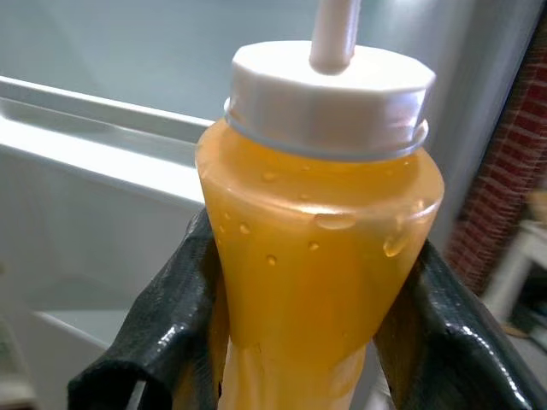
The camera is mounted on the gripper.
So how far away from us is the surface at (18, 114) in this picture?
27.9 cm
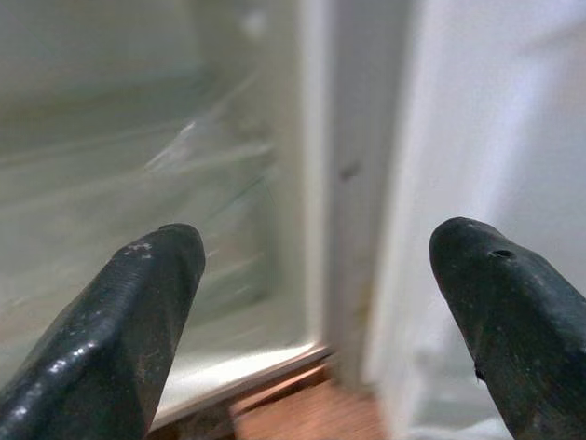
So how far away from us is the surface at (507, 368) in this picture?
7.0 cm
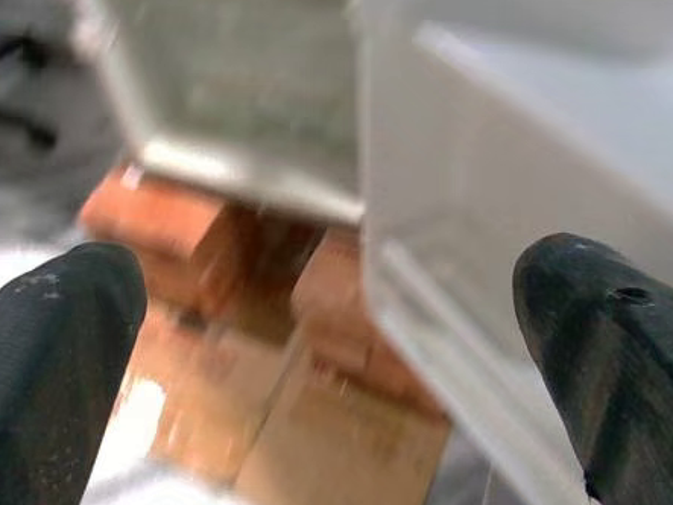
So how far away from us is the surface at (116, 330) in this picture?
8.6 cm
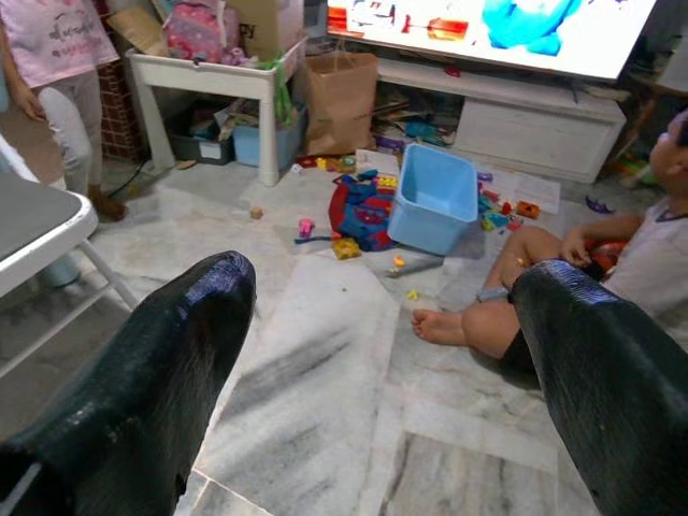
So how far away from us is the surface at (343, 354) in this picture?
104.9 cm
